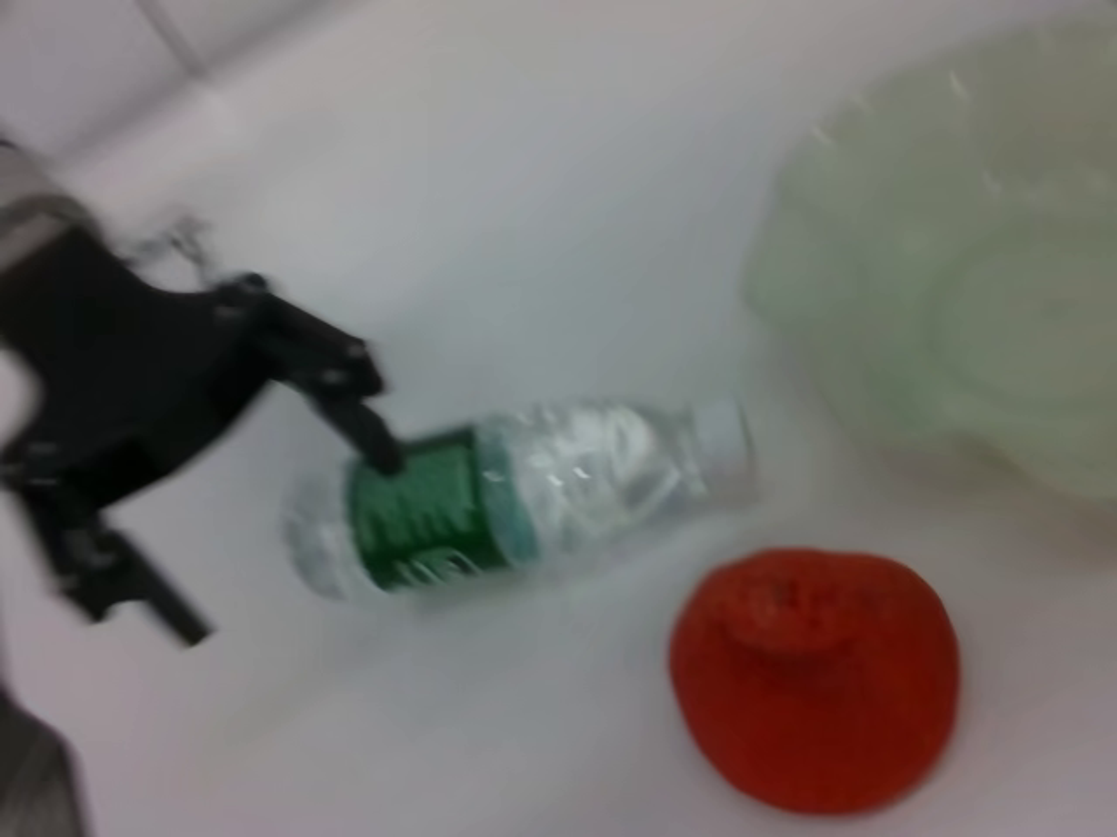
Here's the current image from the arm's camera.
The bottle is roughly fifty-nine millimetres across.
The overall length of the bottle works out to one hundred eighty-two millimetres.
The distance from the camera to the bottle comes out to three hundred eighty-eight millimetres.
